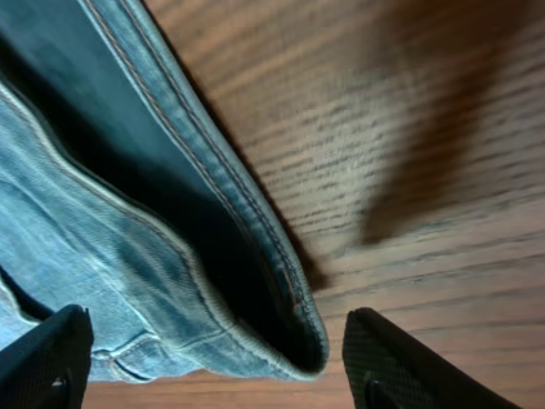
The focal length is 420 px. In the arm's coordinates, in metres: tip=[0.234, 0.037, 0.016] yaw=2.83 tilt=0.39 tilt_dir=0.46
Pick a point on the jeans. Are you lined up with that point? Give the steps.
Jeans: pixel (67, 191)
Where the gripper would land: (239, 256)
Error right in the picture ≈ -0.046 m
Error up in the picture ≈ 0.015 m
Picture right, in the arm's axes = (cos(yaw), sin(yaw)) = (cos(2.83), sin(2.83)) = (-0.952, 0.307)
Picture up, in the arm's axes = (-sin(yaw), cos(yaw)) = (-0.307, -0.952)
Move = error right · picture right + error up · picture up = -0.046 · (-0.952, 0.307) + 0.015 · (-0.307, -0.952) = (0.039, -0.028) m
Target = tip + move = (0.234, 0.037) + (0.039, -0.028) = (0.273, 0.009) m
Distance to move = √(0.039² + (-0.028)²) = 0.048 m
Lined up (within 0.02 m)? 0.048 ≥ 0.02, so no
